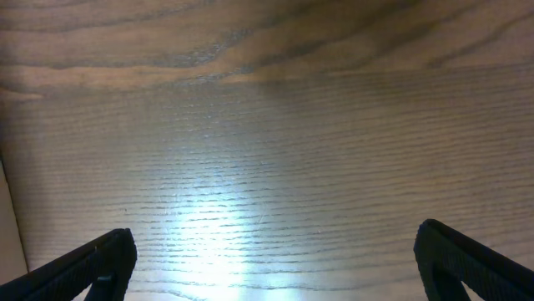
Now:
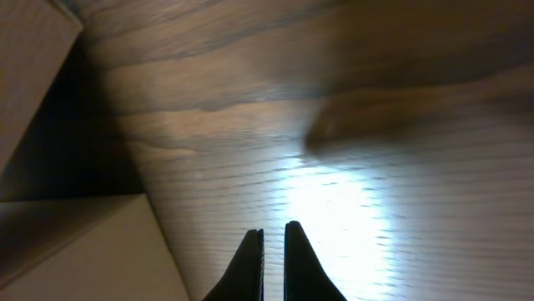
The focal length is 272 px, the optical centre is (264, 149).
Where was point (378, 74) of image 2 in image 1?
[151, 59]
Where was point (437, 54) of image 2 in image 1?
[175, 53]
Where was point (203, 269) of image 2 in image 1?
[36, 194]
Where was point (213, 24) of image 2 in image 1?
[65, 17]
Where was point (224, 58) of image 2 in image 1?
[70, 38]
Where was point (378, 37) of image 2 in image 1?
[150, 40]
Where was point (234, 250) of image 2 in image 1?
[63, 173]
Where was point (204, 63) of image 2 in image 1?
[56, 38]
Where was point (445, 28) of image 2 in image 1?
[177, 41]
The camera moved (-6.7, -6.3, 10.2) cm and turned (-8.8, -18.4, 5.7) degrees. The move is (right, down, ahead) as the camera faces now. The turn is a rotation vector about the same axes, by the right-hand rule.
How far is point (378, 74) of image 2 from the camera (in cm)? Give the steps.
Match in image 1: (151, 59)
Lens distortion: small
Without the rotation = (151, 59) rotated by (8.8, 18.4, -5.7) degrees = (231, 27)
Disparity in x = 231 - 378 = -147 px
Pixels from centre = 231 - 264 = -33 px
Depth = (focal length * move right - pixels from centre * move ahead) / disparity = (272 * (-6.7) - (-33) * 10.2) / (-147) = (-1822.4 - (-336.6)) / (-147) = -1485.8 / (-147) = 10.1 cm
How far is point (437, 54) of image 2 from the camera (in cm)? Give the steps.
Match in image 1: (175, 53)
Lens distortion: small
Without the rotation = (175, 53) rotated by (8.8, 18.4, -5.7) degrees = (252, 15)
Disparity in x = 252 - 437 = -185 px
Pixels from centre = 252 - 264 = -12 px
Depth = (focal length * move right - pixels from centre * move ahead) / disparity = (272 * (-6.7) - (-12) * 10.2) / (-185) = (-1822.4 - (-122.4)) / (-185) = -1700 / (-185) = 9.2 cm
